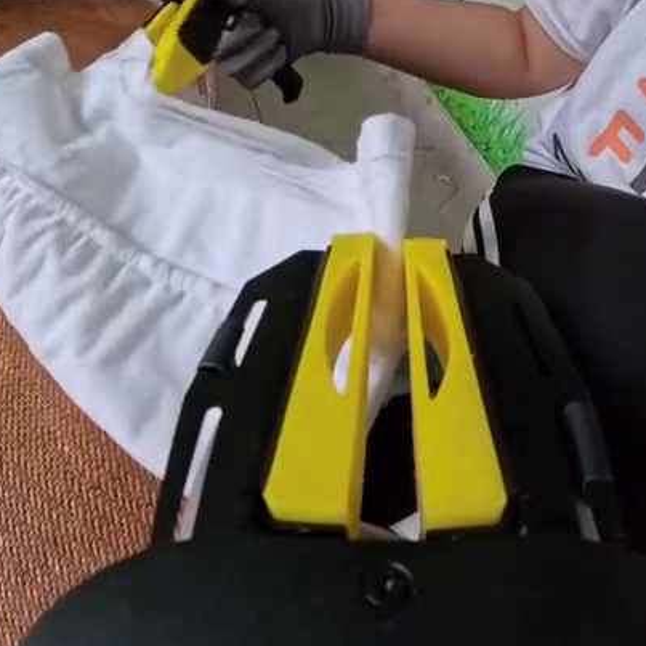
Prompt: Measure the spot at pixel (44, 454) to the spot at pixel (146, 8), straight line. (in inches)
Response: 34.2 inches

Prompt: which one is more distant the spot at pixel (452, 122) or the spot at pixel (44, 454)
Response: The spot at pixel (452, 122)

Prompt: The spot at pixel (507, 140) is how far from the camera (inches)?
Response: 78.6 inches

